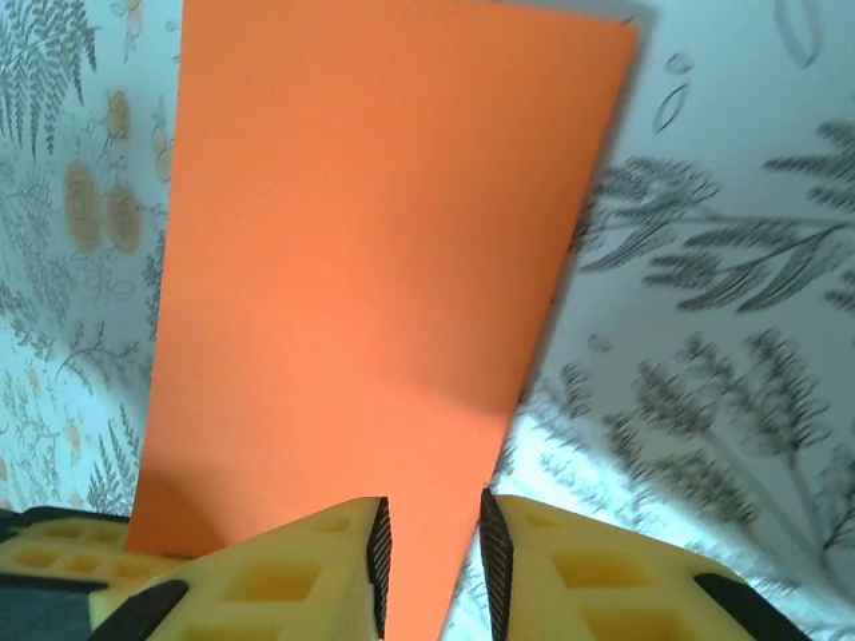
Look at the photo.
- If the end effector travels 90 mm straight along where it's pointed, does it stop short of the sheet at column 374, row 267? Format: JSON
- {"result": false}
- Could you tell me the side and height adjustment to line the gripper up with the sheet at column 374, row 267 (millimeters)? A rough figure will do. Format: JSON Use signs: + is right and down.
- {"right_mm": -14, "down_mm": -32}
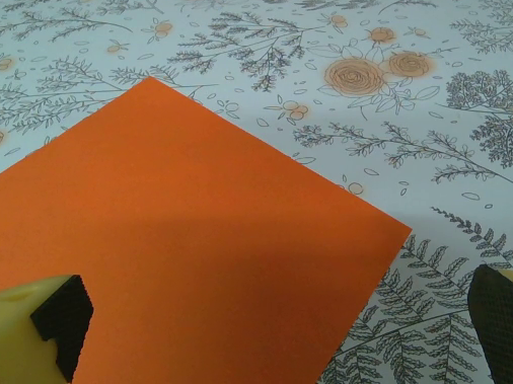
- If the end effector travels 200 mm straight along where it's pointed, does it stop short of the sheet at column 173, row 232? Format: JSON
- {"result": false}
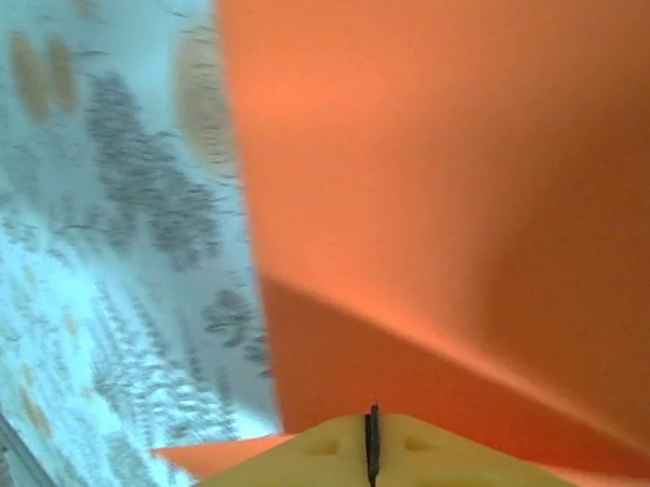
- If the end effector travels 40 mm straight along where it's pointed, does it stop short of the paper at column 480, row 149? Format: JSON
- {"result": false}
